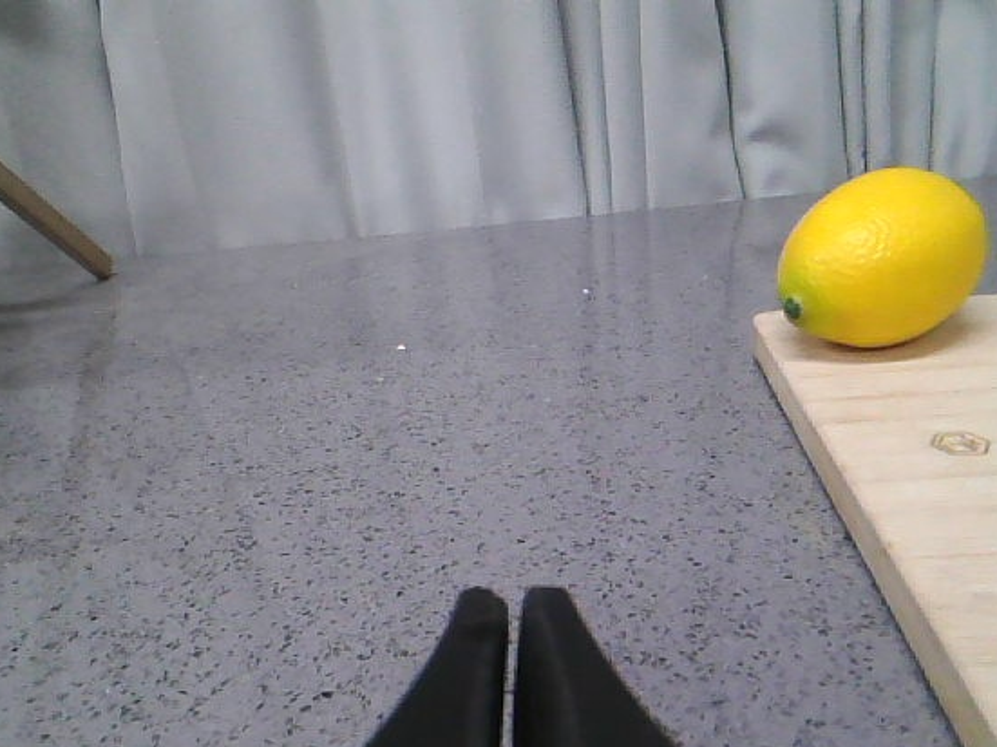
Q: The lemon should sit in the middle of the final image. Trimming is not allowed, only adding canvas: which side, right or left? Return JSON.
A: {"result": "right"}
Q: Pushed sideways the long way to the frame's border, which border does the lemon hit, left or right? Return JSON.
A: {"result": "left"}
